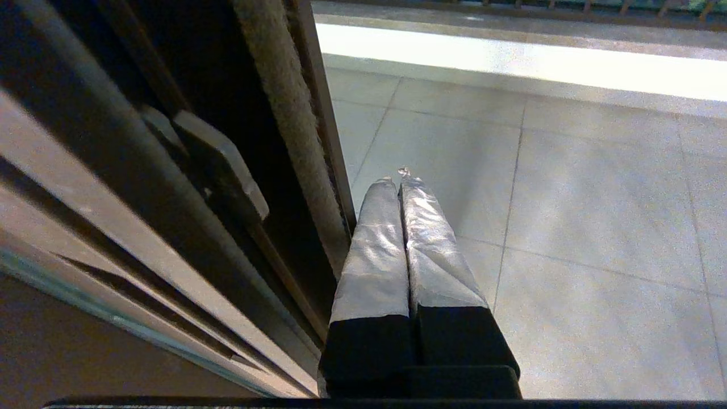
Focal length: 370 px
- The spot at (697, 142) is how far from the camera, in m?
- The depth is 1.39 m.
- Relative to the camera, is the spot at (524, 79) nearer than the spot at (520, 286)?
- Nope
- From the spot at (697, 142), how far is the spot at (520, 286), in m?
- They're about 0.94 m apart.
- What depth does the camera see the spot at (548, 81) at, in m?
- Roughly 1.61 m.
